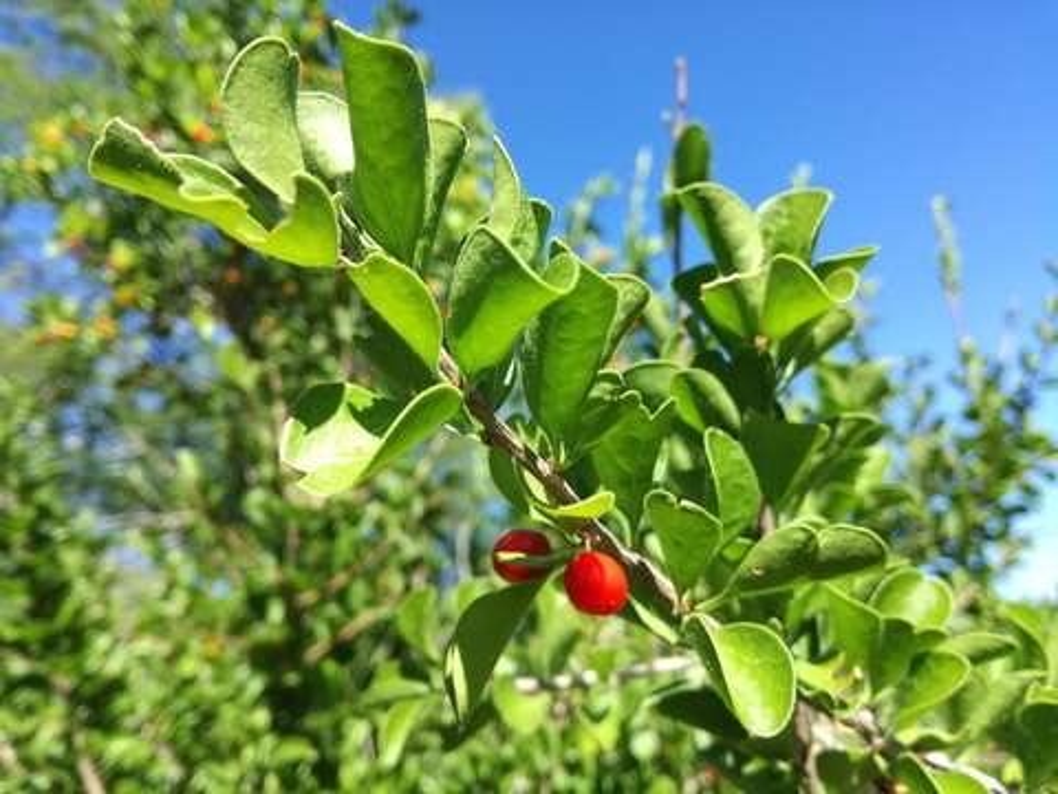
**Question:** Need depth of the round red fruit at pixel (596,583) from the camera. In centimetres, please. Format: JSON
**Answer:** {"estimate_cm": 13.7}

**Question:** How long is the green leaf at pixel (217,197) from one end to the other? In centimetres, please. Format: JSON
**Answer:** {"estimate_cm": 2.6}

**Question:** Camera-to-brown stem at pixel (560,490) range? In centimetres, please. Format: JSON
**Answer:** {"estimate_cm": 13.7}

